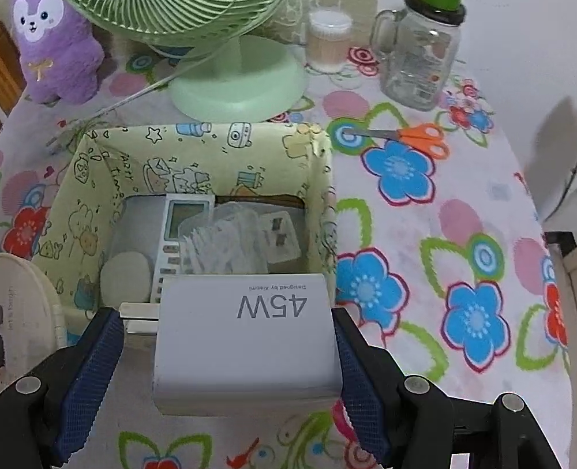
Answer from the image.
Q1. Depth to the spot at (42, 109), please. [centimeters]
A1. 40.1 cm.

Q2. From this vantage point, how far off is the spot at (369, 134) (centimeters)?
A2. 38.5 cm.

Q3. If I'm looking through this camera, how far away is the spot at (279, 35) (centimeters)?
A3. 46.1 cm.

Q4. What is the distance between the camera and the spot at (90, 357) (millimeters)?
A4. 80 mm.

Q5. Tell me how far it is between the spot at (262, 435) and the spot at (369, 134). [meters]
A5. 0.321 m.

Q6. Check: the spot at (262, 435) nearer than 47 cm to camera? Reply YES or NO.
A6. YES.

